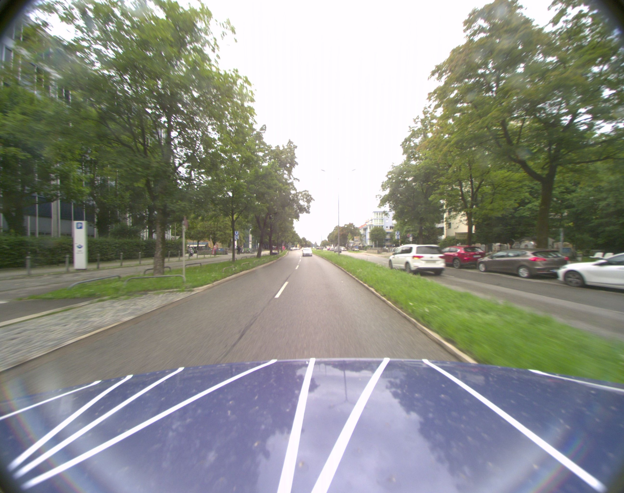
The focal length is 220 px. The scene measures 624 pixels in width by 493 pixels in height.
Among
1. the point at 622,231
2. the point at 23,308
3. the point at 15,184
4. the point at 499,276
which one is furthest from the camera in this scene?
the point at 622,231

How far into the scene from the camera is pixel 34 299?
666 centimetres

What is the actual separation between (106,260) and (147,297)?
651 inches

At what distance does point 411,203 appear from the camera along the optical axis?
27747 millimetres

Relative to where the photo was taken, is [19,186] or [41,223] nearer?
[19,186]

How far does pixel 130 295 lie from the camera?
7332 millimetres

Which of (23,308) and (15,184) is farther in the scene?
(15,184)

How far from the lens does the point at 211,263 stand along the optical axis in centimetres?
1910

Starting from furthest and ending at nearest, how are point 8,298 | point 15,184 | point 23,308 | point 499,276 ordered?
point 15,184, point 499,276, point 8,298, point 23,308

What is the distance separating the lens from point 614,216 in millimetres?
22754

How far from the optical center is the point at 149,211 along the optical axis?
88.7 feet

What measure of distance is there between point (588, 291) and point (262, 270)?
52.7 ft

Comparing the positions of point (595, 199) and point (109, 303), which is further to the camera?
point (595, 199)

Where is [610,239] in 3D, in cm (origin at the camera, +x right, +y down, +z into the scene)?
(3015, -100, 2225)

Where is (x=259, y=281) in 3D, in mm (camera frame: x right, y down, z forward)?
(-2693, 1619, 10948)

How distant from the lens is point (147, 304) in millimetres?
6709

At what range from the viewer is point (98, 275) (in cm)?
1128

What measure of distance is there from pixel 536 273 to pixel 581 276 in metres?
1.92

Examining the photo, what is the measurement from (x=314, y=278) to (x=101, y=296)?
27.0 feet

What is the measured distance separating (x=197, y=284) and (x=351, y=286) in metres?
6.21

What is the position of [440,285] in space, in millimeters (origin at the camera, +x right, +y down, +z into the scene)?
(5330, 1524, 9173)

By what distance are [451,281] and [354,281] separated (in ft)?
15.7

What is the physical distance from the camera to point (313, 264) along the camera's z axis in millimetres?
20473
